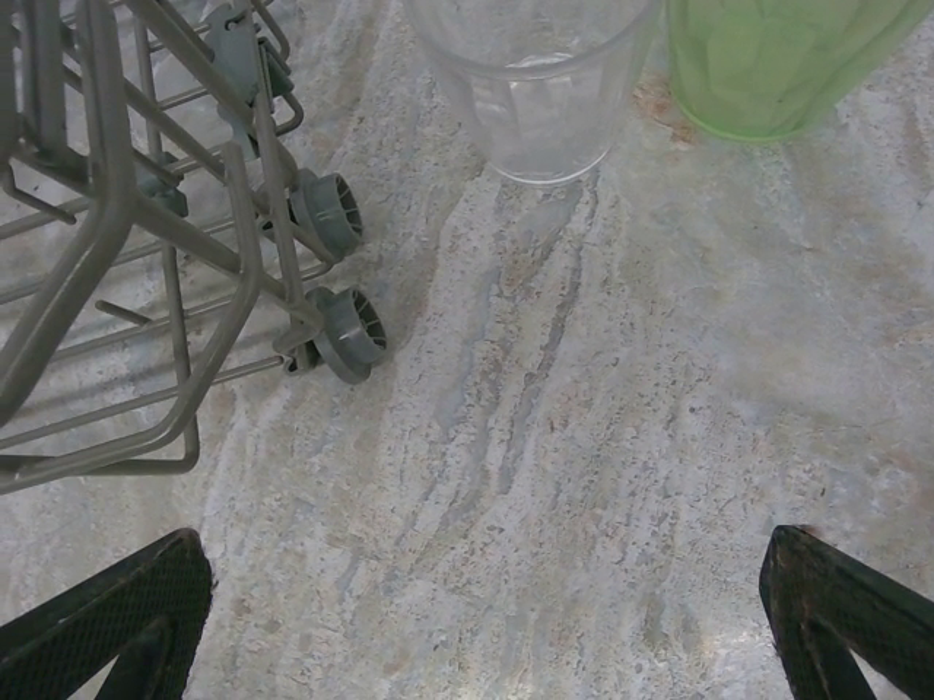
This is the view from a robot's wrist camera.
Looking at this image, is the dish rack near 95,168 placed to the right or the left of the translucent light green plastic cup near 761,66?
left
To end up at the dish rack near 95,168, does the translucent light green plastic cup near 761,66 have to move farther from the camera or closer to it?
closer
